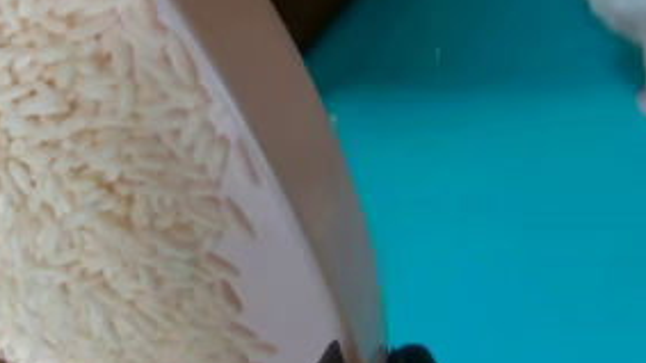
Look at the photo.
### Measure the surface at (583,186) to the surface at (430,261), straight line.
Just about 5.6 cm.

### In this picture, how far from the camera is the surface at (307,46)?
Maybe 21.8 cm.

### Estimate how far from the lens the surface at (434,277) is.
Close to 24.5 cm.

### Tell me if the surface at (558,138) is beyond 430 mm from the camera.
no

